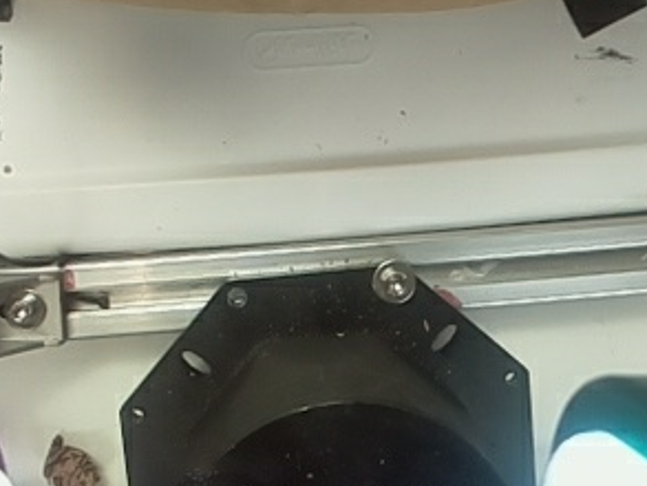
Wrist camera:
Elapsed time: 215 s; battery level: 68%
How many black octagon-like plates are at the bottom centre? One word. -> One
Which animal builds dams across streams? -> The beaver
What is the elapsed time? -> The elapsed time is 215 s.
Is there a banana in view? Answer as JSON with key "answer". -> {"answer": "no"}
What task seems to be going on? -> A black plate seems to be getting fastened to a metal rail with screws.
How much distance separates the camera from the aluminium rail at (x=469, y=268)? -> ~294 mm
